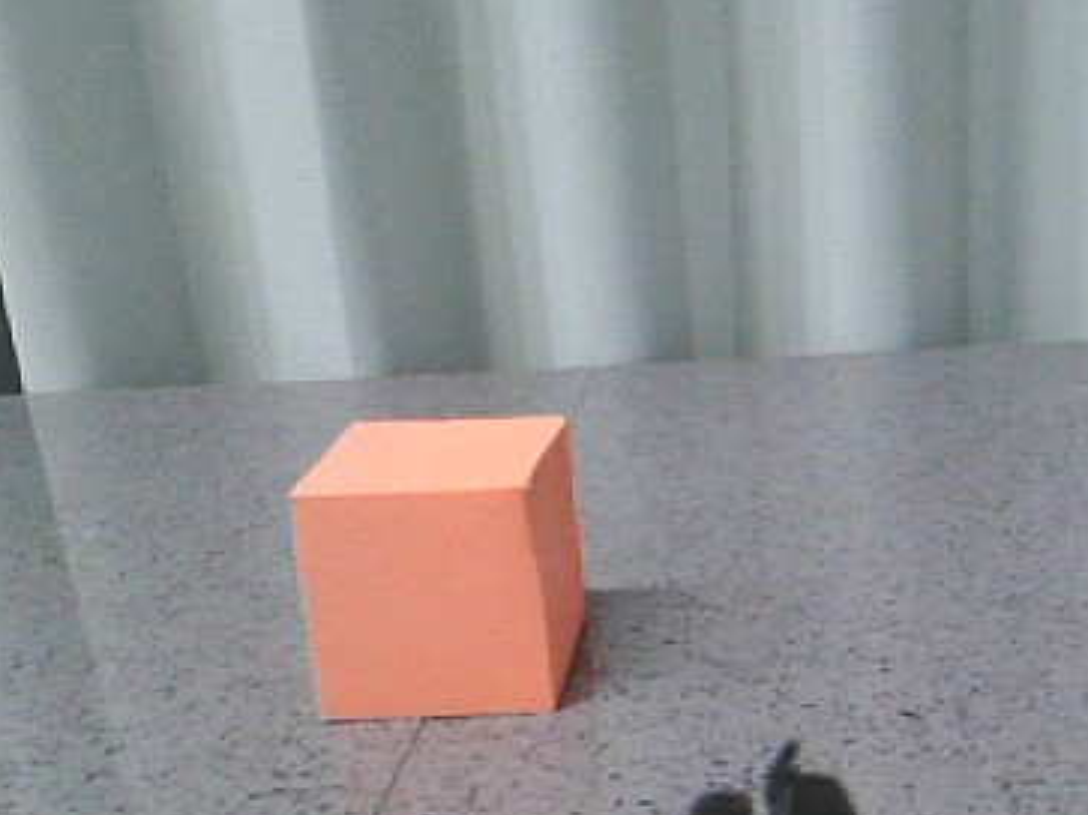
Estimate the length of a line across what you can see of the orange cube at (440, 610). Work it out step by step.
Real span ~ 8.1 cm
Edge pixels: (433, 421), (444, 714)
Apparent span = sqrt((444 - 433)**2 + (714 - 421)**2) = 293 px
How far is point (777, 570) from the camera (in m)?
0.454
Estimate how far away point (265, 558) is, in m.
0.490
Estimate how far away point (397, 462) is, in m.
0.380
